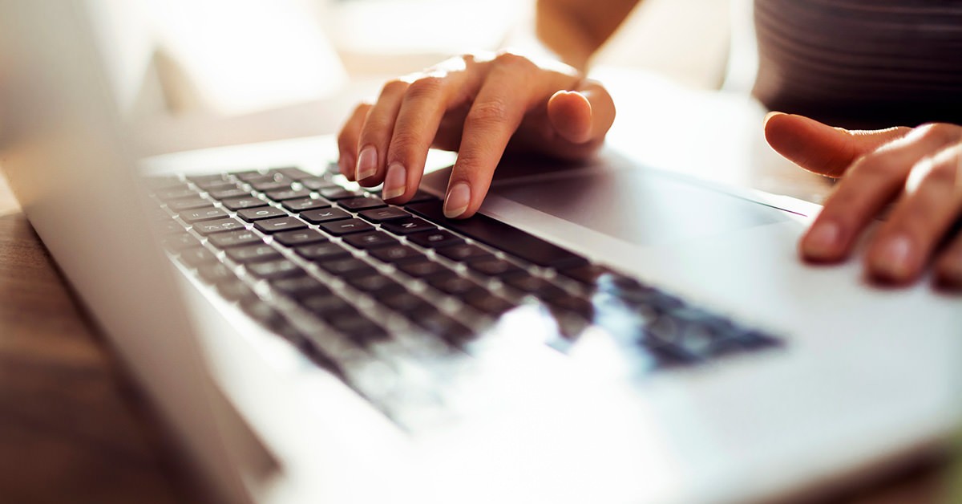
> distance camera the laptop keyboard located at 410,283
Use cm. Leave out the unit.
33.5
